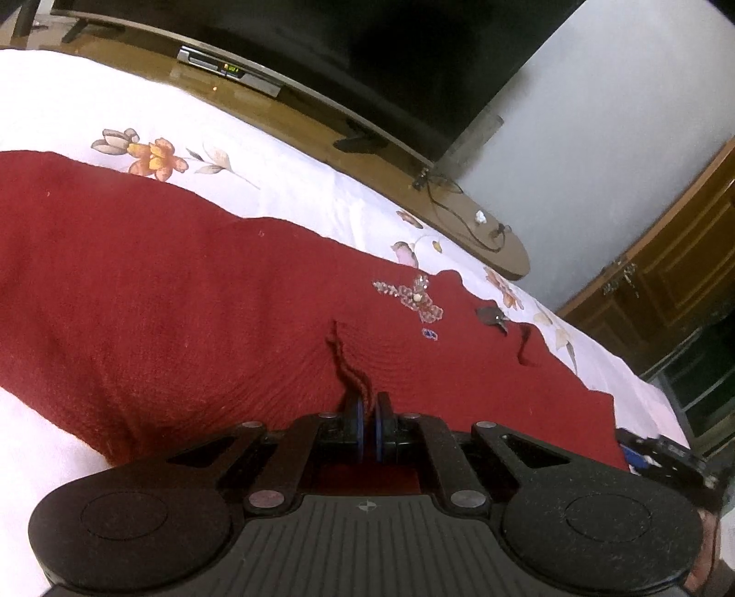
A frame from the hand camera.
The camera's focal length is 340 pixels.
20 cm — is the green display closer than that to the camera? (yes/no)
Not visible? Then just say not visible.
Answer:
No.
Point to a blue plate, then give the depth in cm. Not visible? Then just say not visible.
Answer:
not visible
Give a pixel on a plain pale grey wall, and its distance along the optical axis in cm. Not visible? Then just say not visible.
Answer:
(597, 138), 89.3 cm
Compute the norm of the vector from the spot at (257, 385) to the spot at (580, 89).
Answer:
125.6 cm.
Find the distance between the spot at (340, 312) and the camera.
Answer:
18.3 cm.
